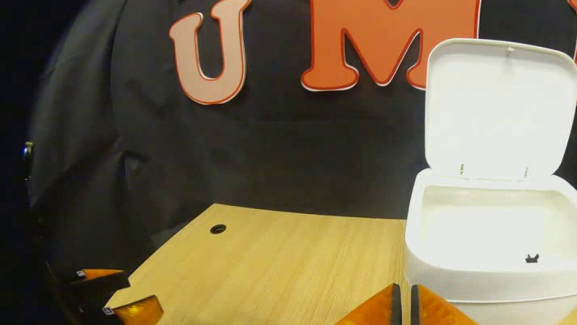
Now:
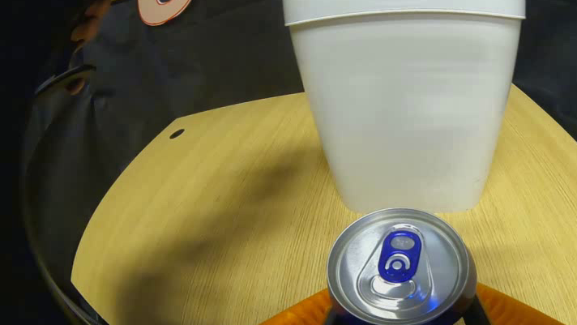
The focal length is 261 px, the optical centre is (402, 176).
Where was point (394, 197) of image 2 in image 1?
out of view
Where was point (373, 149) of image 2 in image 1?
out of view
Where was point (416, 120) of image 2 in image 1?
out of view
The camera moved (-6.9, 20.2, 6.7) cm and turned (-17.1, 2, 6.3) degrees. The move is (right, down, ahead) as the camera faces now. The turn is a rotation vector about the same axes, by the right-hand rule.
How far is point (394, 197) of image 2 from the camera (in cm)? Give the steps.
Same point in image 1: out of view, so can't triangulate
Depth by eye ≈ 27.8 cm
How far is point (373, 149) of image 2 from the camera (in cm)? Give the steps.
Same point in image 1: out of view, so can't triangulate
Depth by eye ≈ 23.1 cm
